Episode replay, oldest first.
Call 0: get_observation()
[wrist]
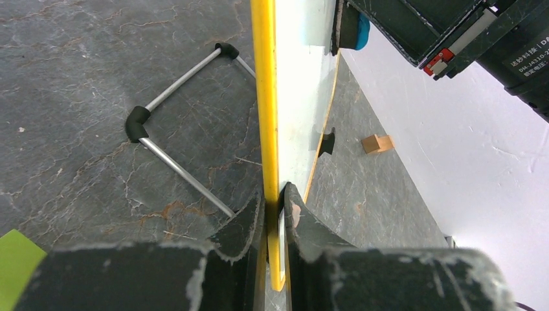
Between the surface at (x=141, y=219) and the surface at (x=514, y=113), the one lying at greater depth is the surface at (x=514, y=113).
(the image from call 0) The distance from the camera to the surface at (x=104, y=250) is 3.4 centimetres.
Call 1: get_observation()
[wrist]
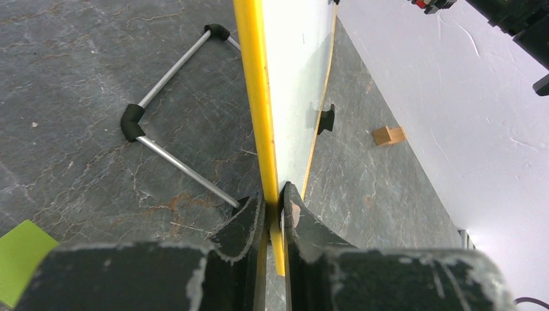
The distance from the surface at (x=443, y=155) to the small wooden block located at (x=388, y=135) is 21.6 centimetres.
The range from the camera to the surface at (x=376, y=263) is 3.3 centimetres.
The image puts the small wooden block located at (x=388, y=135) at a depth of 44.3 centimetres.
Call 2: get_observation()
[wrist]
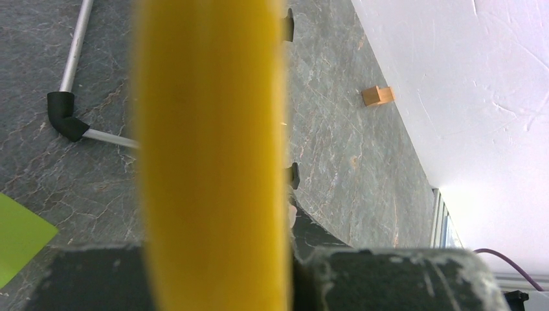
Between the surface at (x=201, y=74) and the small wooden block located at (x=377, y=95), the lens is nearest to the surface at (x=201, y=74).
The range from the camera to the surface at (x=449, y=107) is 55.3 centimetres.
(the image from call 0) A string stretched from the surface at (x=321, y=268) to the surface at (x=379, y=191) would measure 43.7 centimetres.
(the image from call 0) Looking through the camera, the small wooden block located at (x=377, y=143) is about 45.2 centimetres away.
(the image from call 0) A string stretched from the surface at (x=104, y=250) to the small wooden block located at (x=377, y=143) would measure 45.6 centimetres.
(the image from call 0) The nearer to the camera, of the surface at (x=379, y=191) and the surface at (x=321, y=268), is the surface at (x=321, y=268).
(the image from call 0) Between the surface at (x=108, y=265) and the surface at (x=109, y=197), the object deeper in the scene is the surface at (x=109, y=197).
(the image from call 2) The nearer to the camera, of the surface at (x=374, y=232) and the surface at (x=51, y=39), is the surface at (x=51, y=39).
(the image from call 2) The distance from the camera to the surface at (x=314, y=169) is 30.0 centimetres.
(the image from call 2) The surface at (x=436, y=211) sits 61.5 centimetres from the camera.
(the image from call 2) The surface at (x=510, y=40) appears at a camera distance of 45.7 centimetres.
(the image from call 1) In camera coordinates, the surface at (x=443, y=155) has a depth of 57.7 centimetres.
